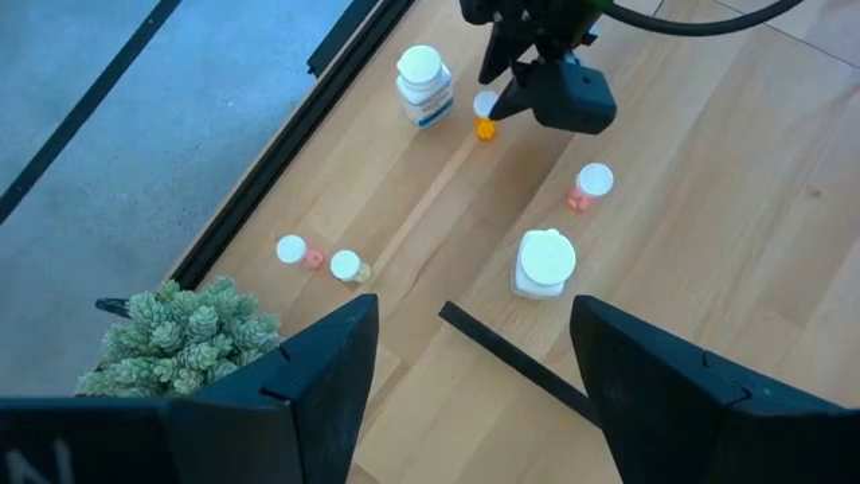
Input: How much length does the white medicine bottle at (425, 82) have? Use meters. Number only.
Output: 0.083
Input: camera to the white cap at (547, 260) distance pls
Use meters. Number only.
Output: 0.315
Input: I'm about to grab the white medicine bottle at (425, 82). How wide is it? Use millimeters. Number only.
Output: 53
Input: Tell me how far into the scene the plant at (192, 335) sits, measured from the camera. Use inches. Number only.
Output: 13.1
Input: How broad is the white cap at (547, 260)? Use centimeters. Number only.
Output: 3.9
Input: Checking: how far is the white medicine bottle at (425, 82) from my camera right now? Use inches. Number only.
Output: 15.9
